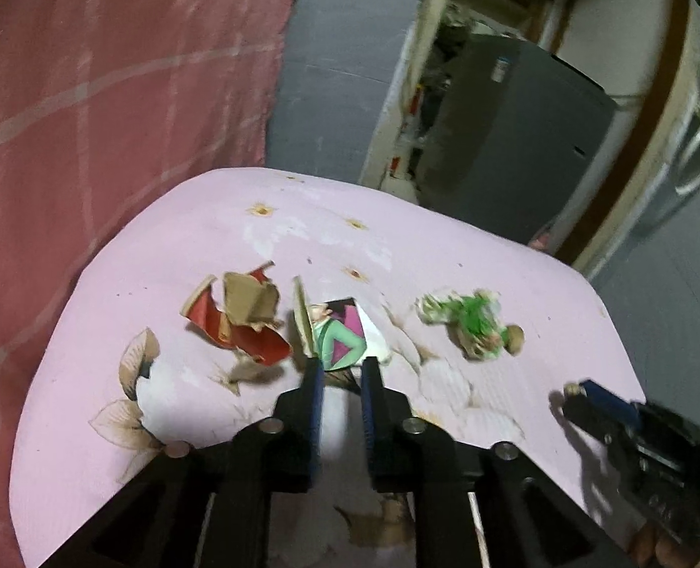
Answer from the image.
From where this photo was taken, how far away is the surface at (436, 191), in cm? about 118.3 centimeters
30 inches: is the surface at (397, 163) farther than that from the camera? yes
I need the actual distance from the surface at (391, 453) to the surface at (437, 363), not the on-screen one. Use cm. about 9.5 centimeters
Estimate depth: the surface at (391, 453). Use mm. about 70 millimeters
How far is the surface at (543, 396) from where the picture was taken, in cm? about 15.6 centimeters
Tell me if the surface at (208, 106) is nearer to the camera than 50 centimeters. yes
